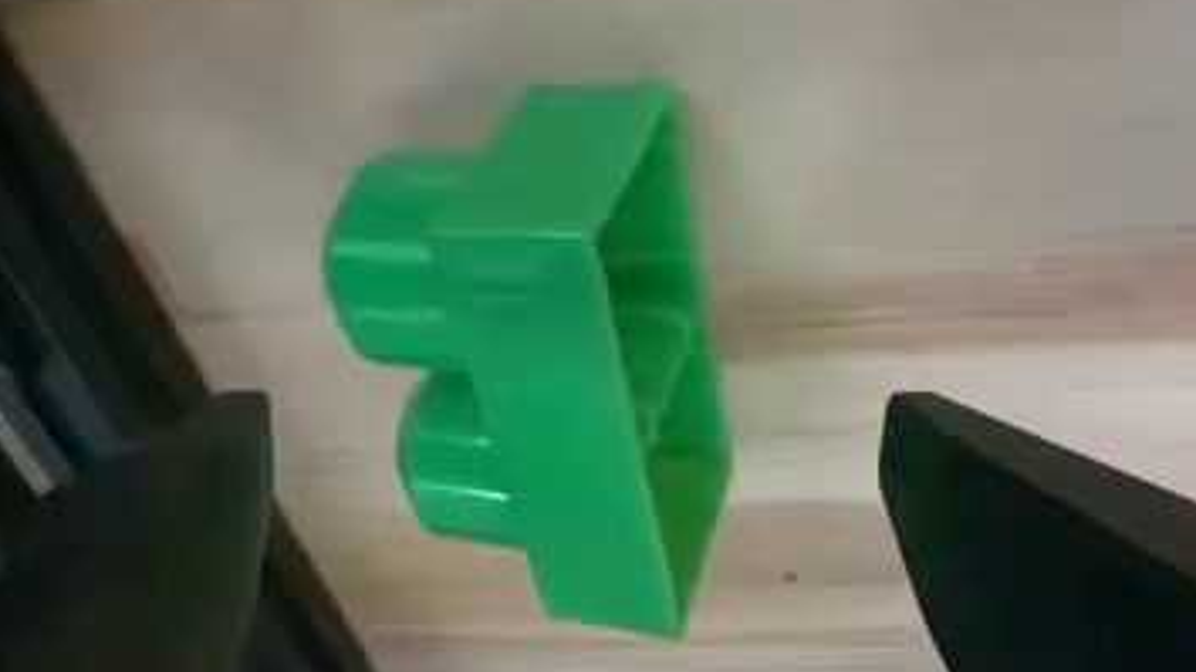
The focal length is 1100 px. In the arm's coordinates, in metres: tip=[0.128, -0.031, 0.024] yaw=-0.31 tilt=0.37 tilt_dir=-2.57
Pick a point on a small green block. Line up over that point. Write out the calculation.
Small green block: pixel (515, 271)
Going straight down, the gripper lands at: (596, 379)
Error right in the picture ≈ -0.009 m
Error up in the picture ≈ 0.012 m
Picture right, in the arm's axes = (cos(yaw), sin(yaw)) = (cos(-0.31), sin(-0.31)) = (0.952, -0.305)
Picture up, in the arm's axes = (-sin(yaw), cos(yaw)) = (0.305, 0.952)
Move = error right × picture right + error up × picture up = -0.009 × (0.952, -0.305) + 0.012 × (0.305, 0.952) = (-0.005, 0.014) m
Goal = tip + move = (0.128, -0.031) + (-0.005, 0.014) = (0.123, -0.017) m
Distance to move = √((-0.005)² + 0.014²) = 0.015 m
Lined up already (within 0.02 m)? 0.015 < 0.02, so yes
